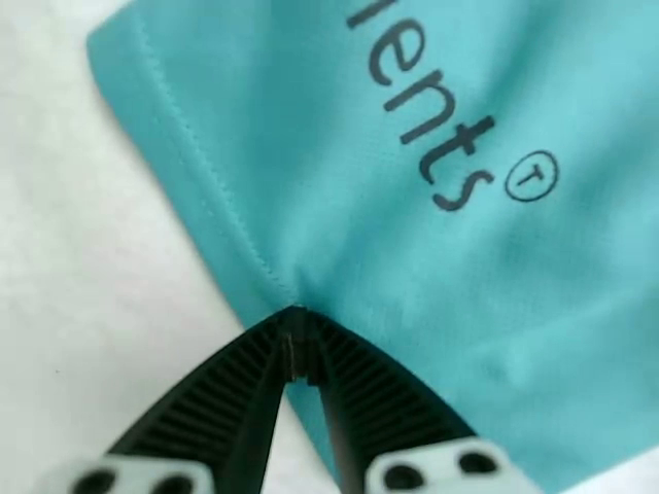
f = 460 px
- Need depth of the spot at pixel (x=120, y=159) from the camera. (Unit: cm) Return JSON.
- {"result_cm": 11.8}
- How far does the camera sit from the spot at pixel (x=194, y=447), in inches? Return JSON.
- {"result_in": 3.1}
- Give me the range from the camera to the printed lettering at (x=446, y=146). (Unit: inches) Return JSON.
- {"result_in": 4.2}
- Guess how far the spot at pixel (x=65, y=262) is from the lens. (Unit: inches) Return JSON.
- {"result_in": 5.0}
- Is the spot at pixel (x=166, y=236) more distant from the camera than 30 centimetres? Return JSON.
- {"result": false}
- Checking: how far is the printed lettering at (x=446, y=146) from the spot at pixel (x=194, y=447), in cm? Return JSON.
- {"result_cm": 8.0}
